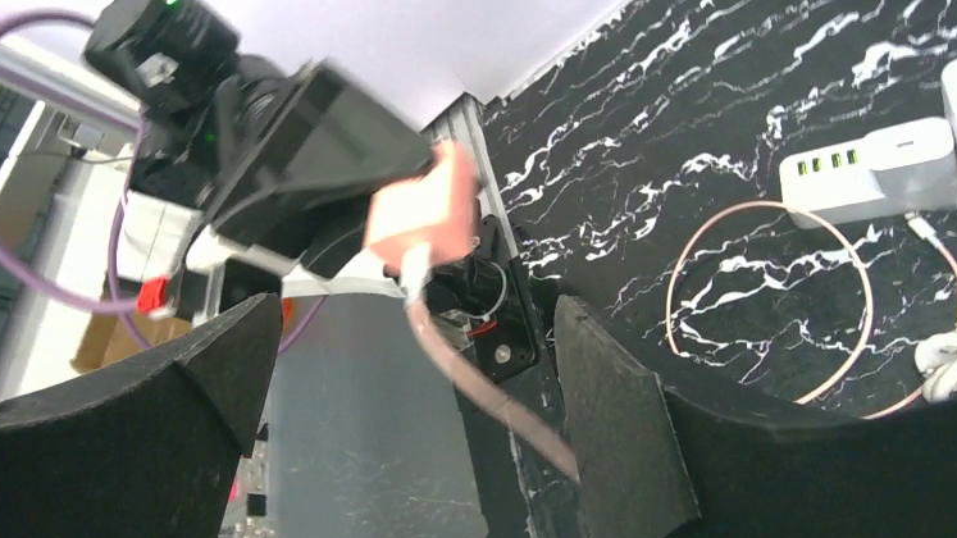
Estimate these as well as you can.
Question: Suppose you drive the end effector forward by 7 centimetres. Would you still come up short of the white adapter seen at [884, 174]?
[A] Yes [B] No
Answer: [A] Yes

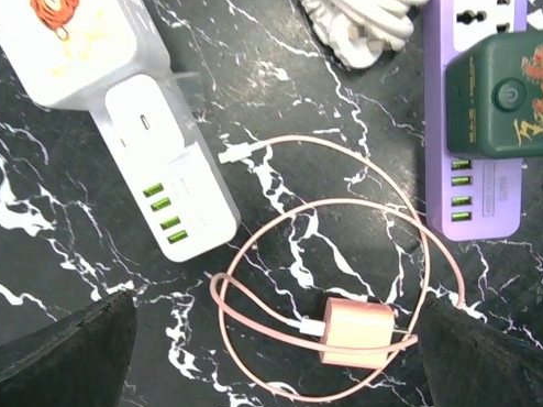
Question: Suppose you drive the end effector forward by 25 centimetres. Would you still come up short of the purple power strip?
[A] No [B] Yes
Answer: [A] No

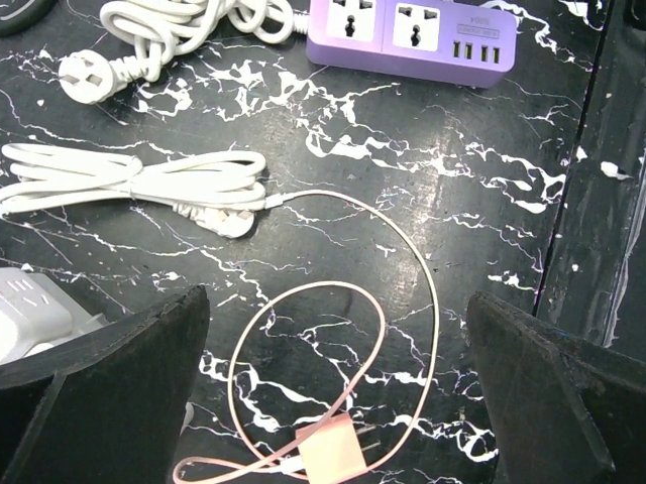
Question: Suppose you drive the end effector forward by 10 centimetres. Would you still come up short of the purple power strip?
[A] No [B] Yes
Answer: [B] Yes

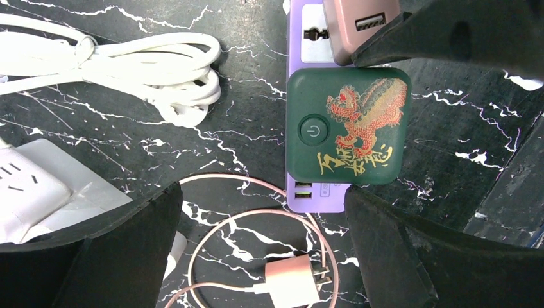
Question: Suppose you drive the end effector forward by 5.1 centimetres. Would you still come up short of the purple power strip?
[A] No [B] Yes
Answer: [B] Yes

